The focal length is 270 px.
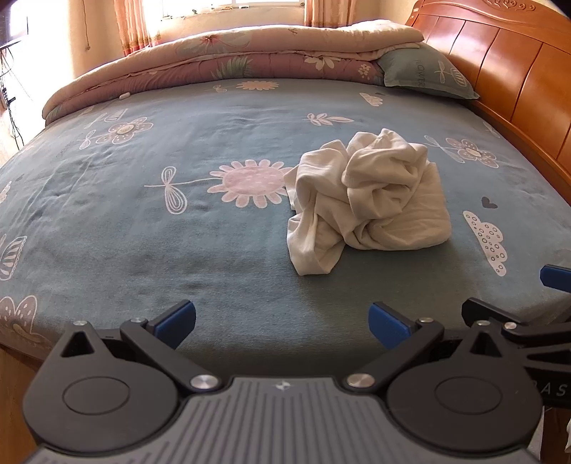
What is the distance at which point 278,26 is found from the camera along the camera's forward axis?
0.814 metres

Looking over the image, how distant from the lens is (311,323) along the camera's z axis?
0.259 metres

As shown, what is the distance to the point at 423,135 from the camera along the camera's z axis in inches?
22.76

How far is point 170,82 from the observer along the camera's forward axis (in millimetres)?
885

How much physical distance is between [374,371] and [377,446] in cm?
2.7

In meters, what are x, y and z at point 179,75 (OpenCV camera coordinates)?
(-0.422, -0.675, 0.874)

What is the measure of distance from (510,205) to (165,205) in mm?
644

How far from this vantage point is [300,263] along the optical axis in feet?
0.953

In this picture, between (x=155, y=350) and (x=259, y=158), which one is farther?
(x=259, y=158)

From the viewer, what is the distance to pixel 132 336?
0.259 feet

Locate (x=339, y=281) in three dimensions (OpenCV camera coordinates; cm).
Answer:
(6.4, 4.5, 29.2)

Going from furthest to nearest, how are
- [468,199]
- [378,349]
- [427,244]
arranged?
[468,199], [427,244], [378,349]

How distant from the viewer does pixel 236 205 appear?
1.234 feet

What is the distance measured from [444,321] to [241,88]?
0.884m

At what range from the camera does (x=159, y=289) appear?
283mm

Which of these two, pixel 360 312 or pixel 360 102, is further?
pixel 360 102

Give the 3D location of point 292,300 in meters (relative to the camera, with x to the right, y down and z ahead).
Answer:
(0.010, 0.063, 0.277)

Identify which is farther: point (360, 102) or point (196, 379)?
point (360, 102)

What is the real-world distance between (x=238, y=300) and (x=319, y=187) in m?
0.153

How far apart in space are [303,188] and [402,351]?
247 mm

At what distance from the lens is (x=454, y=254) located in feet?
1.038

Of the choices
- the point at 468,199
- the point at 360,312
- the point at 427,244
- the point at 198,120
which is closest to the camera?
the point at 360,312

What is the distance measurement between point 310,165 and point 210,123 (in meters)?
0.399
